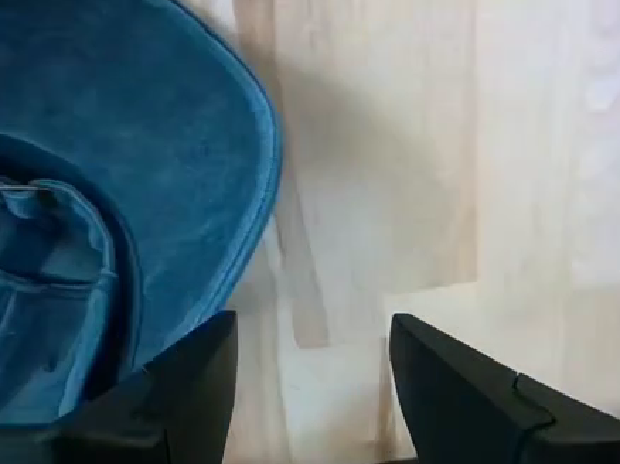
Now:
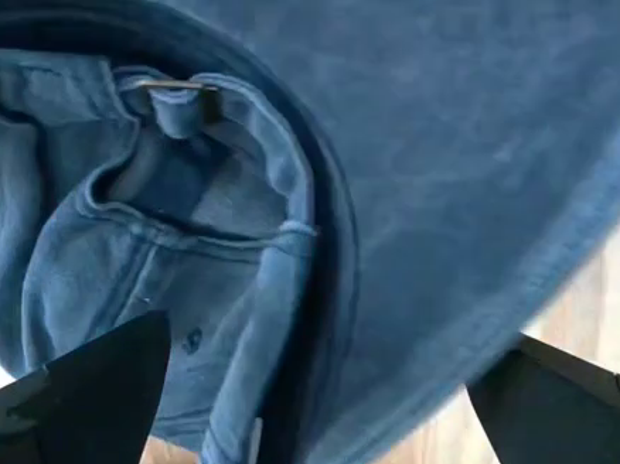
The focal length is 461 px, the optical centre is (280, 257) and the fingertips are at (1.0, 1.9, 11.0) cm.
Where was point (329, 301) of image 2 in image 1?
[129, 318]
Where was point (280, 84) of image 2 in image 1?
[92, 183]
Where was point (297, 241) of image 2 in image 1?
[107, 282]
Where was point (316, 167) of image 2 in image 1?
[115, 234]
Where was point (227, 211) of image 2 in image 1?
[69, 264]
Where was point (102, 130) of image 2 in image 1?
out of view
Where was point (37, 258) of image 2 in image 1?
out of view
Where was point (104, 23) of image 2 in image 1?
out of view
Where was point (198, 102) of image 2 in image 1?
[37, 197]
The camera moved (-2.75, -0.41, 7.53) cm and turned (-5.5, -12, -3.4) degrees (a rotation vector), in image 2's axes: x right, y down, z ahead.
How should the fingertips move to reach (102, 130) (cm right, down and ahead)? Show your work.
Match in image 1: out of view, so can't triangulate
Estimated depth ≈ 12.5 cm
Right of the camera = (x − centre x) × depth ÷ focal length = (102 − 280) × 12.5 ÷ 461 = -4.8 cm
Down from the camera = (y − centre y) × depth ÷ focal length = (130 − 257) × 12.5 ÷ 461 = -3.4 cm
From the fingertips = (right, down, depth) − fingertips = (-4.8, -3.4, 12.5) − (1.0, 1.9, 11.0) = (-5.8, -5.3, 1.5) cm
Is that point where the fingertips would close? no
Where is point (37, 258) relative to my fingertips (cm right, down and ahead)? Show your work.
Match in image 1: out of view, so can't triangulate
Estimated depth ≈ 13.6 cm
Right of the camera = (x − centre x) × depth ÷ focal length = (37 − 280) × 13.6 ÷ 461 = -7.2 cm
Down from the camera = (y − centre y) × depth ÷ focal length = (258 − 257) × 13.6 ÷ 461 = 0.0 cm
From the fingertips = (right, down, depth) − fingertips = (-7.2, 0.0, 13.6) − (1.0, 1.9, 11.0) = (-8.2, -1.9, 2.6) cm
Is that point where the fingertips would close? no
